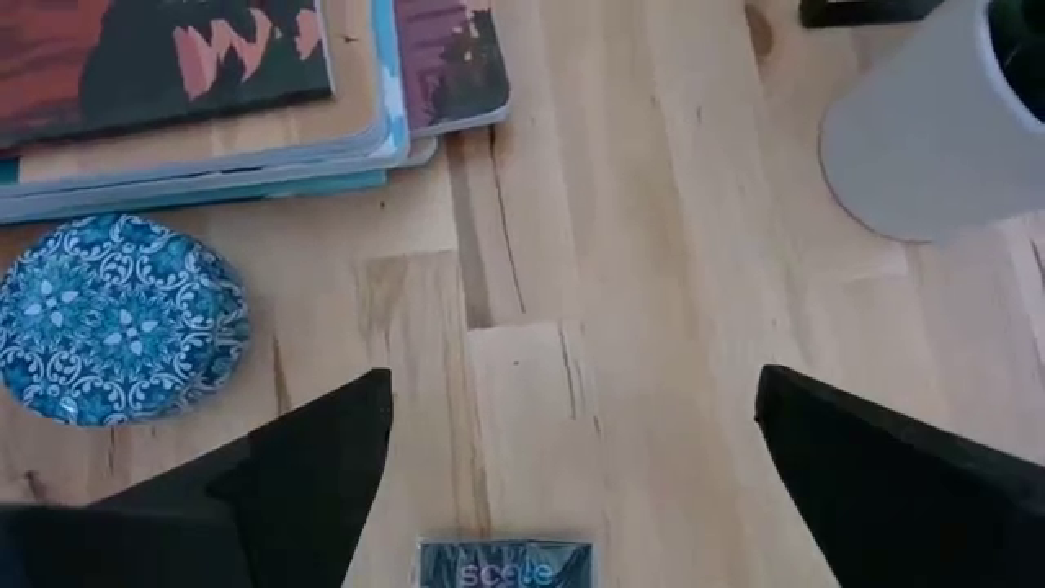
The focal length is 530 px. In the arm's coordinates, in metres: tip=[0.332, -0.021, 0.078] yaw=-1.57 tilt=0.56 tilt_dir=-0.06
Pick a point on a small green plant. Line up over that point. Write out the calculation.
Small green plant: pixel (1014, 33)
Going straight down, the gripper lands at: (545, 394)
Offset right in the picture ≈ 0.123 m
Offset up in the picture ≈ 0.095 m
Picture right, in the arm's axes = (cos(yaw), sin(yaw)) = (cos(-1.57), sin(-1.57)) = (0.001, -1.000)
Picture up, in the arm's axes = (-sin(yaw), cos(yaw)) = (1.000, 0.001)
Move = offset right · picture right + offset up · picture up = 0.123 · (0.001, -1.000) + 0.095 · (1.000, 0.001) = (0.095, -0.123) m
New position = tip + move = (0.332, -0.021) + (0.095, -0.123) = (0.427, -0.144) m
Distance to move = √(0.095² + (-0.123)²) = 0.155 m
Lined up before moving (within 0.02 m)? 0.155 ≥ 0.02, so no
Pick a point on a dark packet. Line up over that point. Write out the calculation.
Dark packet: pixel (459, 564)
Going straight down, the gripper lands at: (545, 394)
Offset right in the picture ≈ -0.029 m
Offset up in the picture ≈ -0.056 m
Picture right, in the arm's axes = (cos(yaw), sin(yaw)) = (cos(-1.57), sin(-1.57)) = (0.001, -1.000)
Picture up, in the arm's axes = (-sin(yaw), cos(yaw)) = (1.000, 0.001)
Move = offset right · picture right + offset up · picture up = -0.029 · (0.001, -1.000) + (-0.056) · (1.000, 0.001) = (-0.056, 0.029) m
New position = tip + move = (0.332, -0.021) + (-0.056, 0.029) = (0.276, 0.008) m
Distance to move = √((-0.056)² + 0.029²) = 0.063 m
Lined up before moving (within 0.02 m)? 0.063 ≥ 0.02, so no
